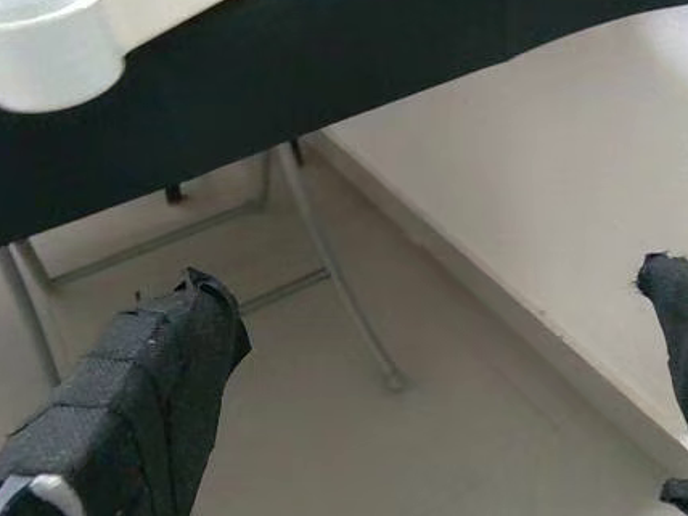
In this image, the depth of the spot at [20, 507] is roughly 6 centimetres.
Of the pair the spot at [647, 2] and the spot at [192, 393], the one farther out is the spot at [647, 2].
Comparing how far the spot at [495, 495] and the spot at [221, 317] are from the camera, the farther is the spot at [495, 495].
The image puts the spot at [114, 489] at a depth of 7 centimetres.
Looking through the camera, the spot at [129, 352] is about 8 centimetres away.
